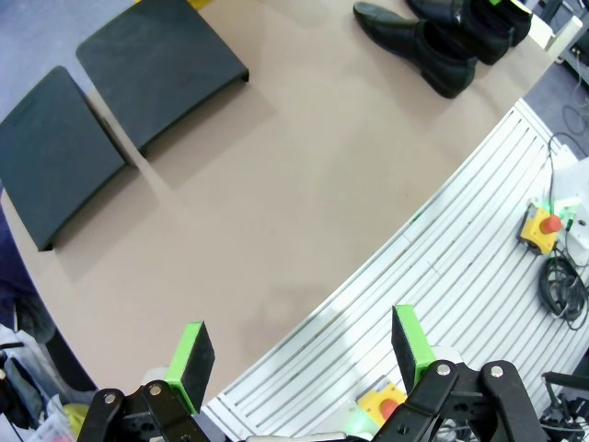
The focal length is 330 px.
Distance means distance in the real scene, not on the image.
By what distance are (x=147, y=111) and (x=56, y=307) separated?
14.72 inches

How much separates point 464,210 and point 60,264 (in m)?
0.795

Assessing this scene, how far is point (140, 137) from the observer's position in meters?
0.458

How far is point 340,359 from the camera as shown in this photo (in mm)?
596

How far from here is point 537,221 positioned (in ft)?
1.920

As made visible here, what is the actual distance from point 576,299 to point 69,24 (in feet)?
7.505

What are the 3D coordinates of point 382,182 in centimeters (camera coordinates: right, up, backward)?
(13.4, 7.0, -51.4)

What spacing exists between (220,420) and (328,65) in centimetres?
70.3

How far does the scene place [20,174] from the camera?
42.0cm

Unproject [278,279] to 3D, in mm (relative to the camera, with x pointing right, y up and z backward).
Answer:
(-28, -77, -486)

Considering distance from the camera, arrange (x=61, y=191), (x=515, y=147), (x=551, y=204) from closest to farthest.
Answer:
(x=61, y=191) < (x=551, y=204) < (x=515, y=147)

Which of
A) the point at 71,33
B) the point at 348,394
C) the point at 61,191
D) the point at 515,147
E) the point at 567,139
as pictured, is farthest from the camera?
the point at 567,139

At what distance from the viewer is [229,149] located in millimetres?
522

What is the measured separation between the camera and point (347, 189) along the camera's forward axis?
511 mm

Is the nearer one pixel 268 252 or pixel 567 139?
pixel 268 252

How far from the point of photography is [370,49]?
22.13 inches

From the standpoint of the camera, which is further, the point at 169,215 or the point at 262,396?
the point at 262,396

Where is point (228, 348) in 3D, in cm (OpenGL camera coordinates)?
(-10.2, -17.9, -46.6)

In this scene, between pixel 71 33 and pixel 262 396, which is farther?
pixel 71 33

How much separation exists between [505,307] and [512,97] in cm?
44.4

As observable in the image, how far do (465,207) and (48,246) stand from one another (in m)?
0.811

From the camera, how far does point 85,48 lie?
1.437 ft

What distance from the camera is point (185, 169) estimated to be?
516 mm
